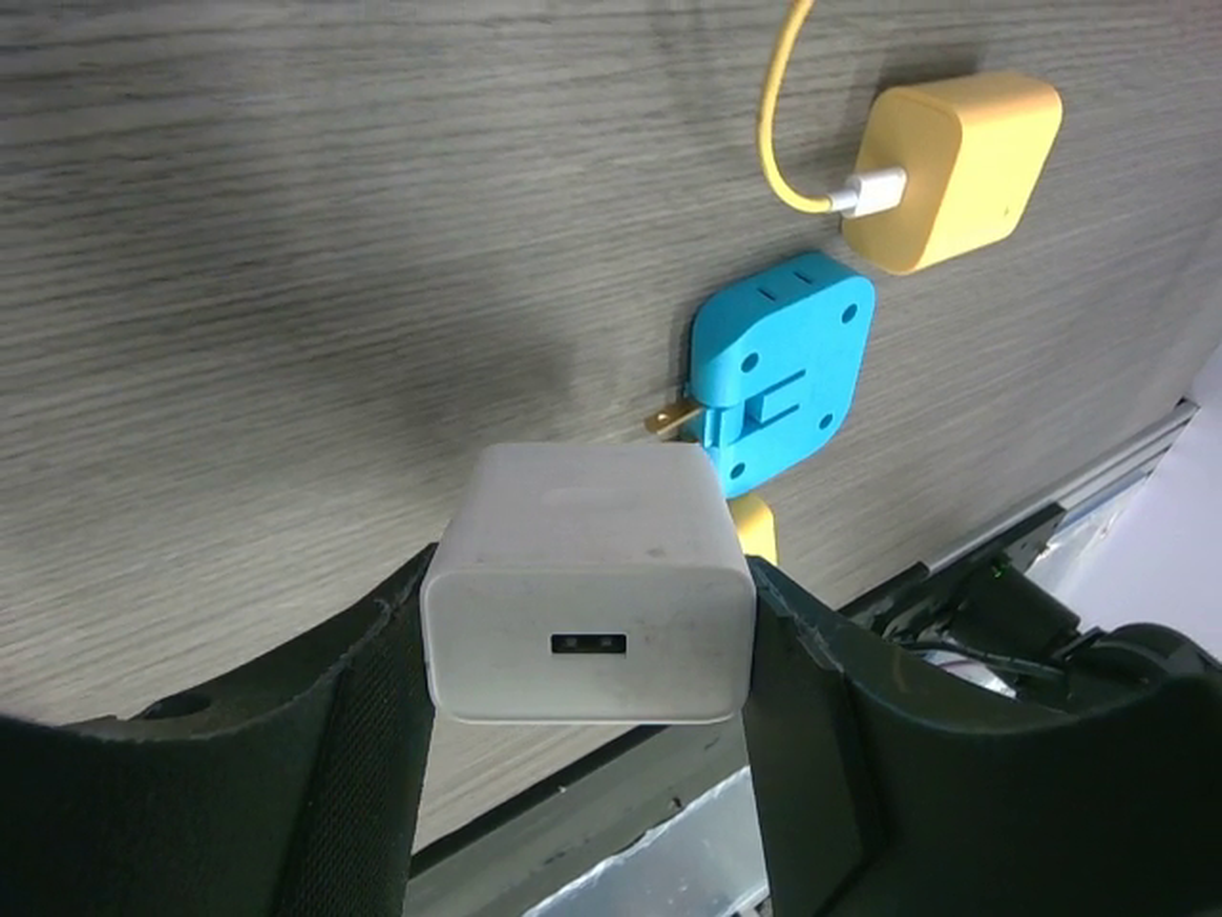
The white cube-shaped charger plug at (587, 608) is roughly 48 millimetres across.
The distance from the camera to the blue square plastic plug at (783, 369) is 202 millimetres.
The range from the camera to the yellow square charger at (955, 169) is 173 millimetres.
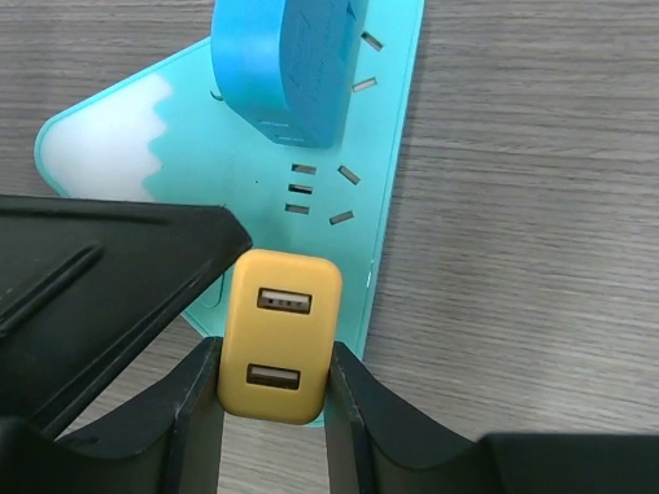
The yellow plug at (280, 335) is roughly 25 millimetres across.
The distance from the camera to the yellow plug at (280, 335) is 120 millimetres.
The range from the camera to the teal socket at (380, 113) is 155 millimetres.
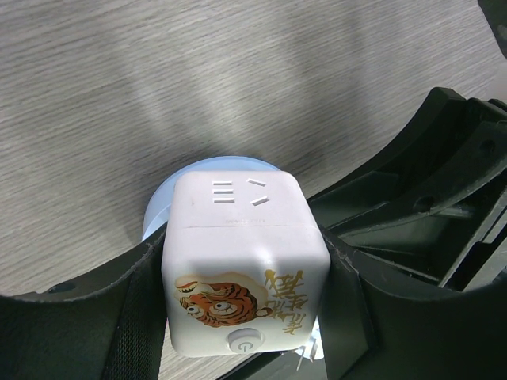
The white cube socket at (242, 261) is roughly 54 millimetres across.
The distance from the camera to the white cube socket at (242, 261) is 96 millimetres.
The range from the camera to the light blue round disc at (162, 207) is 168 millimetres.
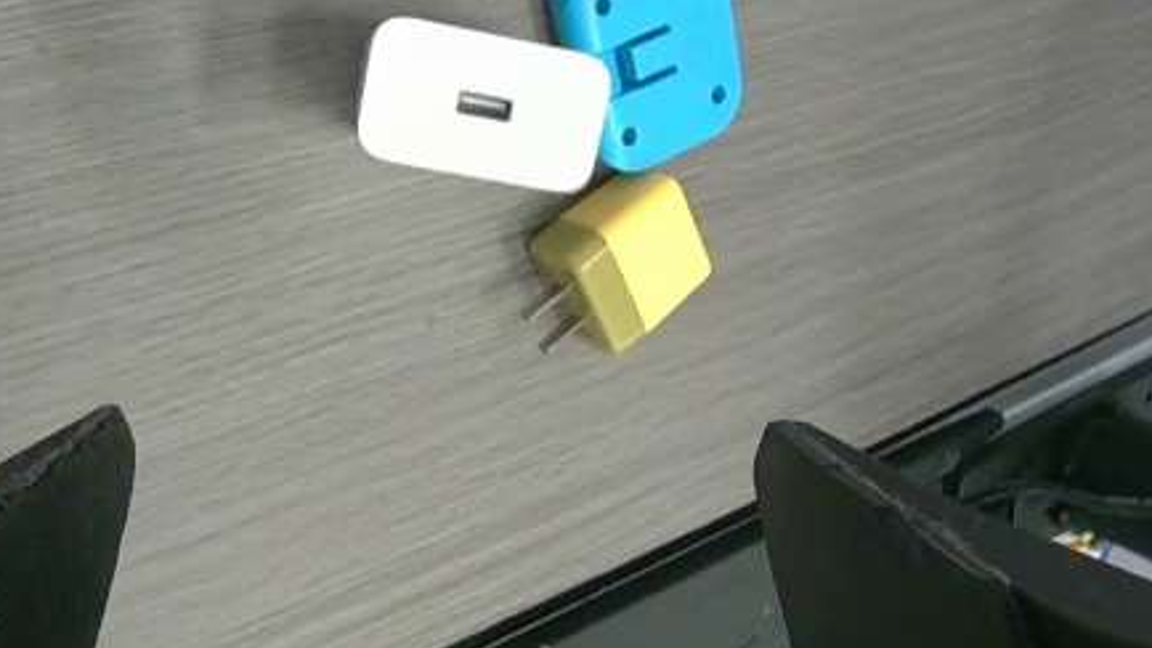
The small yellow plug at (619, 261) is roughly 58 millimetres across.
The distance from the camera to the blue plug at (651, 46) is 306 millimetres.
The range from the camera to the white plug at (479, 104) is 231 millimetres.
